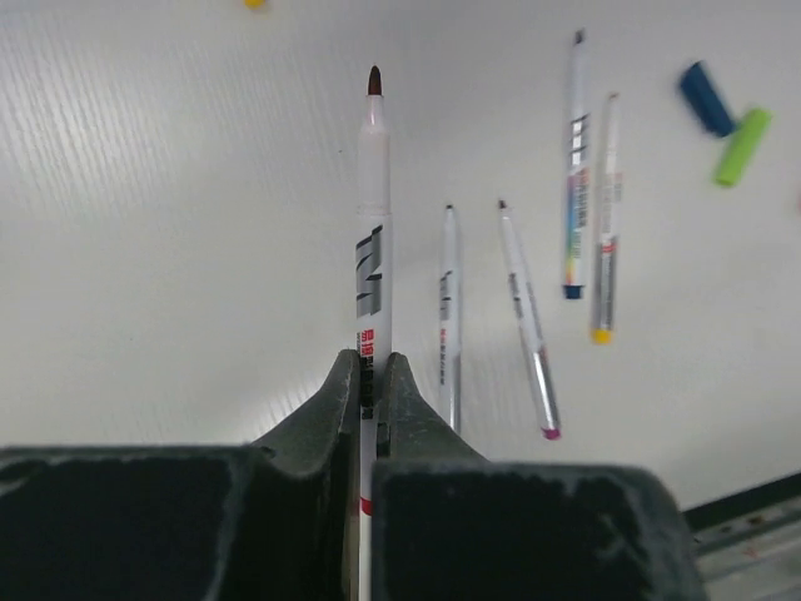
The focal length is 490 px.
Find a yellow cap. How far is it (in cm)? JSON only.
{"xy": [602, 337], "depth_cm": 26.7}
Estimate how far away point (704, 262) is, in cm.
27.8
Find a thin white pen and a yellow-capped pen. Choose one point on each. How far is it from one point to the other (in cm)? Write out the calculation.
Thin white pen: pixel (521, 288), depth ≈ 25.2 cm
Yellow-capped pen: pixel (613, 178), depth ≈ 25.3 cm
Gap in the image plane ≈ 7.5 cm
Depth gap = 25.3 − 25.2 = 0.1 cm
Total distance = √(gap in the image plane² + depth gap²) = √(7.5² + 0.1²) = 7.5 cm
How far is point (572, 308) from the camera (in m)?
0.266
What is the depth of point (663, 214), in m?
0.269
